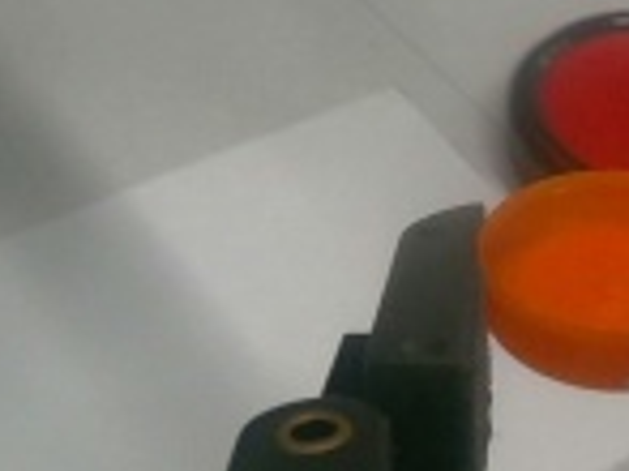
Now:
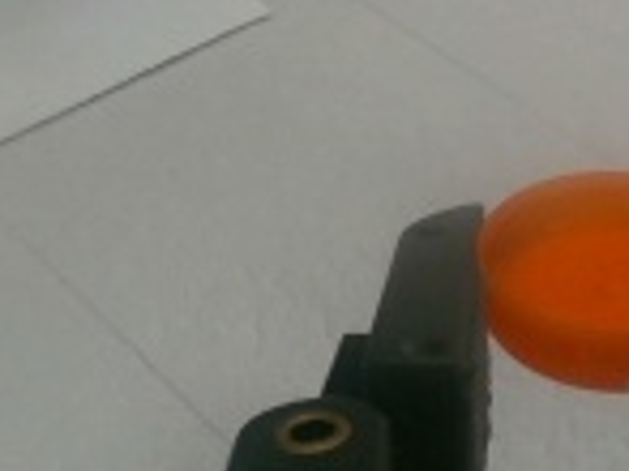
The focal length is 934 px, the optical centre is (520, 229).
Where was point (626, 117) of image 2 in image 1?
out of view
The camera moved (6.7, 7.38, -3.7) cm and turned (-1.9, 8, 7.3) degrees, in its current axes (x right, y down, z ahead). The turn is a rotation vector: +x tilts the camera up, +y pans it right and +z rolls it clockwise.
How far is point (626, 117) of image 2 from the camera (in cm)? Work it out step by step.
Match in image 1: out of view, so can't triangulate
Estimated depth ~ 20.0 cm
